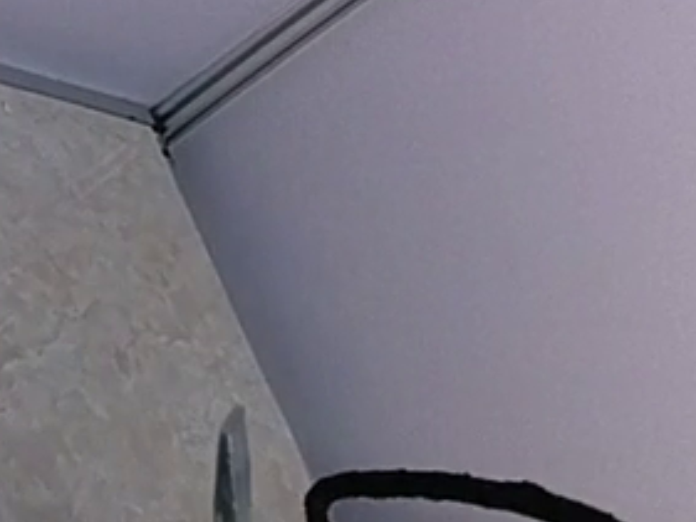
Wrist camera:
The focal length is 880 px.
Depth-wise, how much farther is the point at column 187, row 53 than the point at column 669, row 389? 123 millimetres.
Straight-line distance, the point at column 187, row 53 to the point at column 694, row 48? 455 millimetres.
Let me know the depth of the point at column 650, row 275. 686 millimetres.
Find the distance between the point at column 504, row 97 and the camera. 749 millimetres.
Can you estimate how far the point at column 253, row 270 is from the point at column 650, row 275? 370 millimetres.
